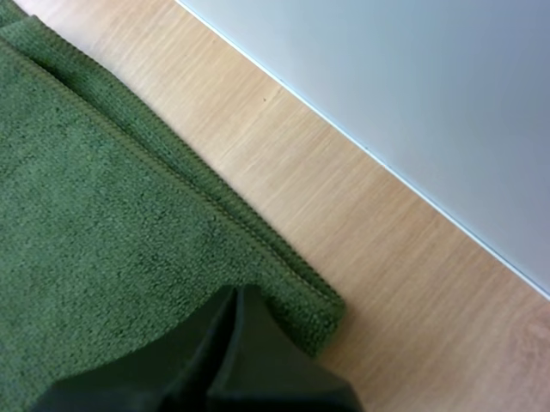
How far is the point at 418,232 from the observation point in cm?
11.8

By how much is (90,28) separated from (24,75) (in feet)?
0.136

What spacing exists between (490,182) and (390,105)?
0.152ft

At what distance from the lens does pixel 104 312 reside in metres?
0.127

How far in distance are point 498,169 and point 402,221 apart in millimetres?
38

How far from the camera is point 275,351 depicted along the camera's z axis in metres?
0.070

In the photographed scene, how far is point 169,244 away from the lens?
129mm

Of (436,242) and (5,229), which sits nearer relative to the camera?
(436,242)

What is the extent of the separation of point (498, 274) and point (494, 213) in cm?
2.1

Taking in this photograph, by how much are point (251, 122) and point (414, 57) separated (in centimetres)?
7.0

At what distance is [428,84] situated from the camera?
0.422ft

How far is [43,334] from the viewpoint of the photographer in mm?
128

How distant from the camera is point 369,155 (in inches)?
5.04

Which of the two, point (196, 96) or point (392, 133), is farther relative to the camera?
point (196, 96)

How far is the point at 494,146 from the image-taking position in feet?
0.391

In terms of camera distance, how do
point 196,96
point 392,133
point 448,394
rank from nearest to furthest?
point 448,394 < point 392,133 < point 196,96

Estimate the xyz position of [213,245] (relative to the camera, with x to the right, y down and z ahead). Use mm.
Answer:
(-25, 14, 126)

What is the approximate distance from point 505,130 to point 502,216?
0.032m

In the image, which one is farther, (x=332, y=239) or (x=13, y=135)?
(x=13, y=135)

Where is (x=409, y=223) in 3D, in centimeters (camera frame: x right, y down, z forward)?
(4.7, 0.5, 11.9)

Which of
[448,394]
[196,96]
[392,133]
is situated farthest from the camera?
[196,96]

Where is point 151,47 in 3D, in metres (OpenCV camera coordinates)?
(-0.062, -0.079, 0.161)

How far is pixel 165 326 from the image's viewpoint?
12.2cm
